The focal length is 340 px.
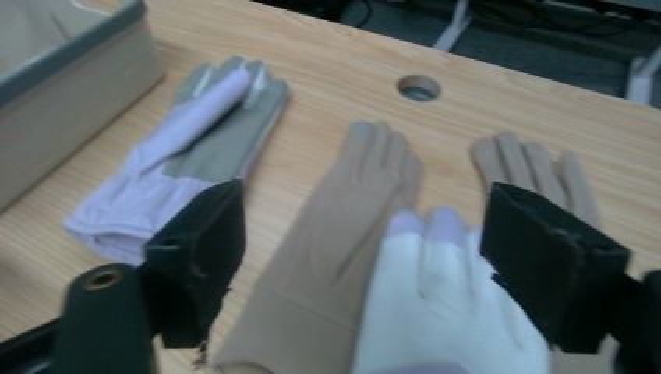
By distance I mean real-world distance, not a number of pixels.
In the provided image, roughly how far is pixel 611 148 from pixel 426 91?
18.6 centimetres

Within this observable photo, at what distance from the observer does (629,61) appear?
4.808 feet

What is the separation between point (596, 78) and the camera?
1397 millimetres

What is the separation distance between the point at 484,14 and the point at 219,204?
1983 mm

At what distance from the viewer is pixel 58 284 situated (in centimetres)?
24.6

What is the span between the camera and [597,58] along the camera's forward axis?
1.477 metres

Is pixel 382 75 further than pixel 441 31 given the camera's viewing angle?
No

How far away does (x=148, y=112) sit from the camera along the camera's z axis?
35.8 cm

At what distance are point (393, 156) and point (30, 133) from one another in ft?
1.006

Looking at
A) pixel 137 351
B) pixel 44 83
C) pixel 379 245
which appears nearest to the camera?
pixel 137 351

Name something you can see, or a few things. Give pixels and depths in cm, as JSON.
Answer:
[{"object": "empty grey bin", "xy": [61, 94], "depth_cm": 28.9}, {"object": "tan glove", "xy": [349, 218], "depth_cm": 25.8}]

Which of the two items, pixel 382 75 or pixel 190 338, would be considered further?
pixel 382 75

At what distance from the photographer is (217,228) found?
0.253 ft

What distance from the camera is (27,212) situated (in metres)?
0.283

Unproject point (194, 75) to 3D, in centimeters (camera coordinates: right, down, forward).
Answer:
(-14.6, -12.2, 36.5)

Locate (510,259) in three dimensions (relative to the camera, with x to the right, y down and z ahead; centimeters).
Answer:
(4.6, 1.8, 8.5)

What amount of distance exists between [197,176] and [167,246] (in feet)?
0.709

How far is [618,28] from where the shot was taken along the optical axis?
1616 mm
